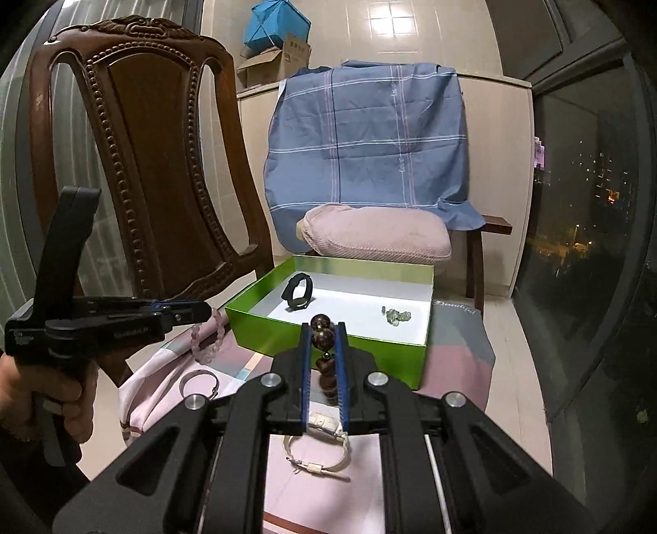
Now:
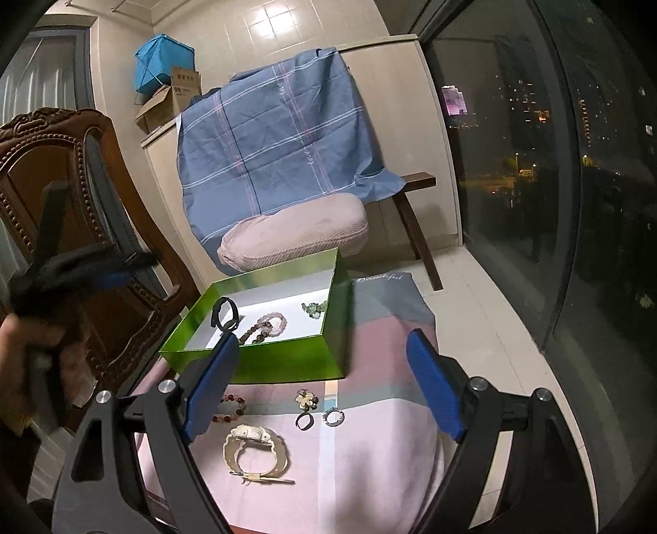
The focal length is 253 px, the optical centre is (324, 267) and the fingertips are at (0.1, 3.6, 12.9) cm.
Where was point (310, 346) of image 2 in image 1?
[392, 351]
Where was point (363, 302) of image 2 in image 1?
[441, 325]
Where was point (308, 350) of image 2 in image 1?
[388, 354]
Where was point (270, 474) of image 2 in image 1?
[330, 468]
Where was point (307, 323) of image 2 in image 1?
[385, 327]
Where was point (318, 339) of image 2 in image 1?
[417, 348]
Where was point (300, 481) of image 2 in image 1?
[356, 480]
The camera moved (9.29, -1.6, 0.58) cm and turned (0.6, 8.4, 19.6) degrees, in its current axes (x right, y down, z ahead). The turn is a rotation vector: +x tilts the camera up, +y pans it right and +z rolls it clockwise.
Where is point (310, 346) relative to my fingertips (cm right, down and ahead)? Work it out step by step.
Same point in image 1: (392, 351)
Lens distortion: too large to triangulate
Depth: about 25.2 cm
Right of the camera: about -1.5 cm
Down from the camera: about 8.2 cm
Offset = (right, down, depth) - fingertips = (-1.5, 8.2, 25.2) - (0.1, 3.6, 12.9) = (-1.6, 4.6, 12.3) cm
If I closed now, would that point be between the fingertips? no
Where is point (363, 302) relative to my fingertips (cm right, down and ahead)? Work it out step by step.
Same point in image 1: (441, 325)
Lens distortion: too large to triangulate
Depth: about 38.1 cm
Right of the camera = (x - centre x) * depth / focal length = (363 - 324) * 38.1 / 253 = 5.9 cm
Down from the camera = (y - centre y) * depth / focal length = (302 - 267) * 38.1 / 253 = 5.3 cm
Offset = (right, down, depth) - fingertips = (5.9, 5.3, 38.1) - (0.1, 3.6, 12.9) = (5.8, 1.7, 25.2) cm
If I closed now, would that point be between the fingertips? no
